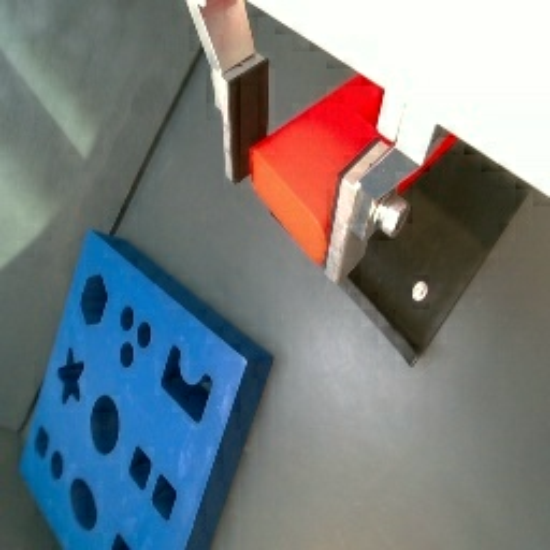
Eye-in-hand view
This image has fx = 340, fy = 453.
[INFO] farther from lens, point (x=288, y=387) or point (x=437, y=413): Point (x=288, y=387)
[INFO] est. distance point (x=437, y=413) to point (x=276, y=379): 5.2 inches
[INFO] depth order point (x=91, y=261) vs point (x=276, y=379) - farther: Point (x=91, y=261)
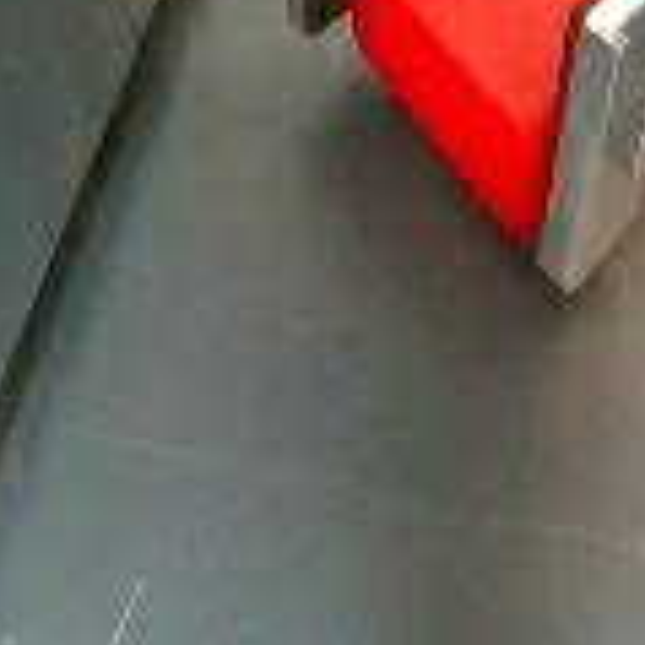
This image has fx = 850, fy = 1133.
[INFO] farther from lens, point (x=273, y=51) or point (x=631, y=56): Point (x=273, y=51)
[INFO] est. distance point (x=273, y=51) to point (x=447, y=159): 1.7 inches
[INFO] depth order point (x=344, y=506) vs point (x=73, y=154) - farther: Point (x=73, y=154)
